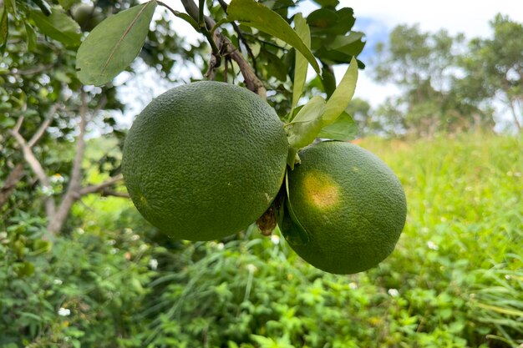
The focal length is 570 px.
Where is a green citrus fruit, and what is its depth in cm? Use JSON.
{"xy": [204, 159], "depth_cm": 43.1}
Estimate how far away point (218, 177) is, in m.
0.433
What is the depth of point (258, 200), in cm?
45.4
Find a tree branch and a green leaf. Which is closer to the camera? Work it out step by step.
Tree branch: pixel (74, 173), depth: about 134.9 cm
Green leaf: pixel (300, 59), depth: about 49.7 cm
Comparison: 49.7 < 134.9
Answer: green leaf
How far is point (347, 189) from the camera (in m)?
0.510
